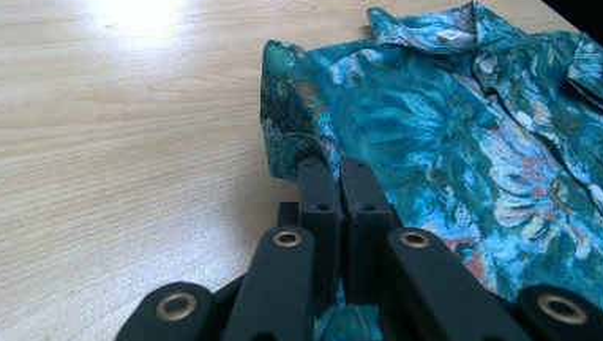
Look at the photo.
Q1. What depth would a depth sensor at the camera report for the surface at (x=392, y=311)? Measure in centimeters.
A1. 7 centimeters

Q2. Which is farther away in this picture, the surface at (x=122, y=171) or the shirt at (x=456, y=133)?
A2. The shirt at (x=456, y=133)

Q3. Say which is nearer to the lens: the surface at (x=318, y=26) or the surface at (x=108, y=68).
A3. The surface at (x=108, y=68)

Q4. Depth of the surface at (x=434, y=278) from the viewer? Measure in centimeters.
A4. 6 centimeters

